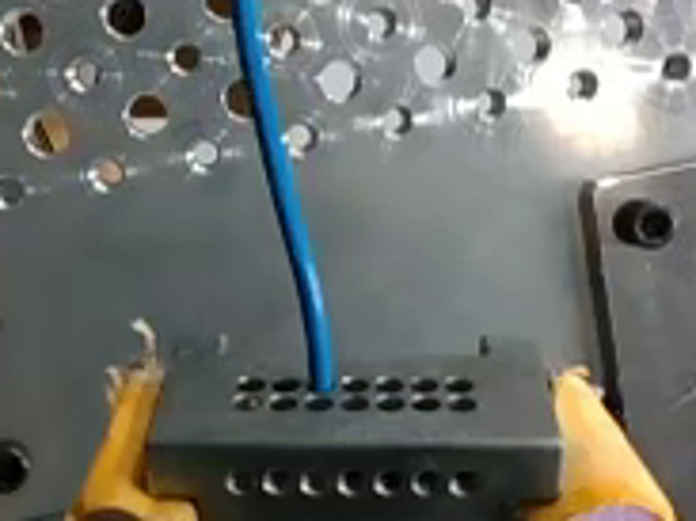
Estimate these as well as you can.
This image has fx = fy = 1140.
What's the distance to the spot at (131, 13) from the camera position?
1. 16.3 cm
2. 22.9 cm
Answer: 2.
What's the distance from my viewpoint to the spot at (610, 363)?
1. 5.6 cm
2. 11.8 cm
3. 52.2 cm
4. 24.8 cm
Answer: 4.
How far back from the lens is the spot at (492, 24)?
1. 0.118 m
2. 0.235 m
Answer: 2.
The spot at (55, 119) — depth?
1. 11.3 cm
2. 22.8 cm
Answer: 2.
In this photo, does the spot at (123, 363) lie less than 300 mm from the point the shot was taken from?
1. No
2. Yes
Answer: 2.
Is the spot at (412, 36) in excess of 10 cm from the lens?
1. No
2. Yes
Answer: 2.
